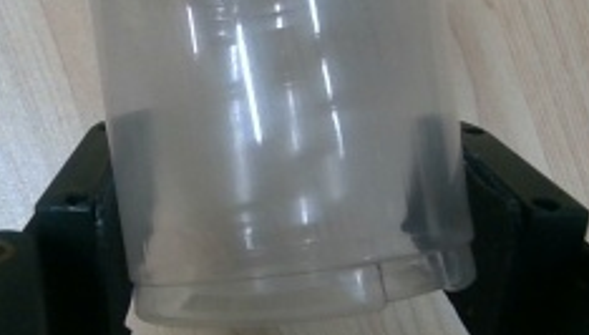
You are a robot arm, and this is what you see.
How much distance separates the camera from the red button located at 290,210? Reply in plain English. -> I don't see the red button anywhere in the frame.
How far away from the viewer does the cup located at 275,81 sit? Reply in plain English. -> Estimated at 71 millimeters.
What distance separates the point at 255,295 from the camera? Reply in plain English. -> Around 73 millimeters.
